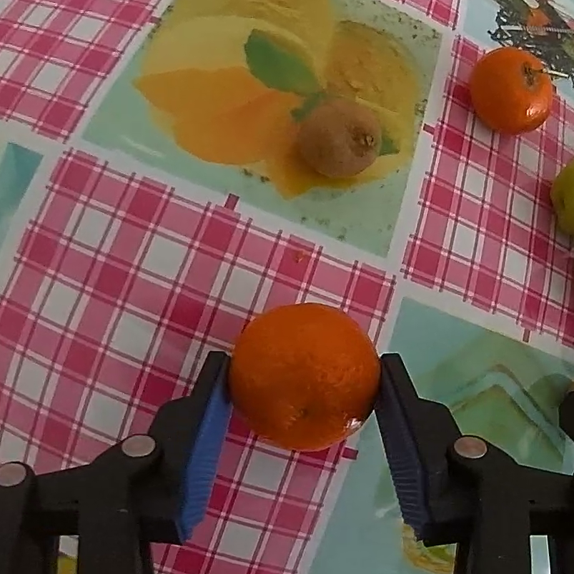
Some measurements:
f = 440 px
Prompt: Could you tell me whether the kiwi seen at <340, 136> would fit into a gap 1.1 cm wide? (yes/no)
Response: No

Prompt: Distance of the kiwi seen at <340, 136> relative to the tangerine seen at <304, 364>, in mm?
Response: 69 mm

